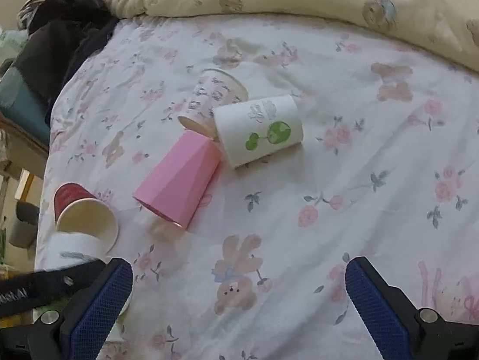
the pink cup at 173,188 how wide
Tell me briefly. 0.057 m, roughly.
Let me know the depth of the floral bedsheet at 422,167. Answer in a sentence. The camera is 0.202 m from the floral bedsheet.
